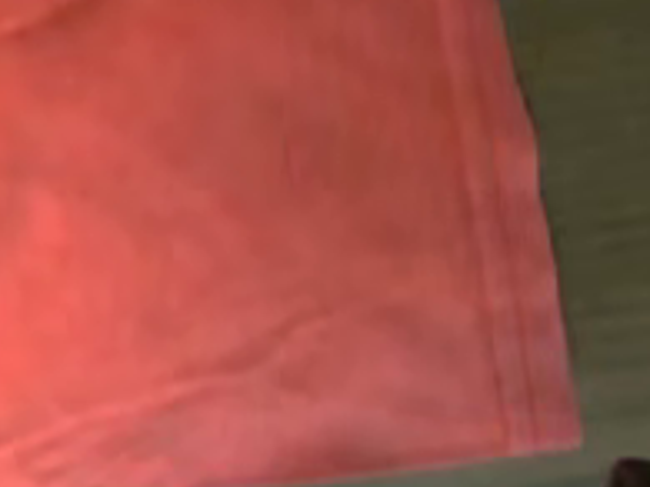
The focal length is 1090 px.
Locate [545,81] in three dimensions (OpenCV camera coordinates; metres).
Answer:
(0.042, -0.033, 0.229)

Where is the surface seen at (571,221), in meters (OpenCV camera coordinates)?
(0.050, -0.005, 0.247)

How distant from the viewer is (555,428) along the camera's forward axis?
264mm

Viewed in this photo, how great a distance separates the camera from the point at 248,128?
0.217m

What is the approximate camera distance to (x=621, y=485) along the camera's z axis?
10.4 cm

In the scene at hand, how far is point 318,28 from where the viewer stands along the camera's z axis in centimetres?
21.0

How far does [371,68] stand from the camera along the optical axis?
8.55 inches

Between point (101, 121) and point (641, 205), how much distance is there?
0.380 ft

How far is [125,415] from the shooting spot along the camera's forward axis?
0.798ft

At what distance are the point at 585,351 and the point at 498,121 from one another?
0.064 m

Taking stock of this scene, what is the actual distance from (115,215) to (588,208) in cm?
10.0

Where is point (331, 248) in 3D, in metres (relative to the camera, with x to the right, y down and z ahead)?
(0.000, 0.001, 0.234)

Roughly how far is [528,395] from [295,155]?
3.14 inches

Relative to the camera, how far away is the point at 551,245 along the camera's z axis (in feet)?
0.817

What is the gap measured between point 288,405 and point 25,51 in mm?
101

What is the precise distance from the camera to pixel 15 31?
0.638 ft

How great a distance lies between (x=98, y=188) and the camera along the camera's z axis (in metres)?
0.215
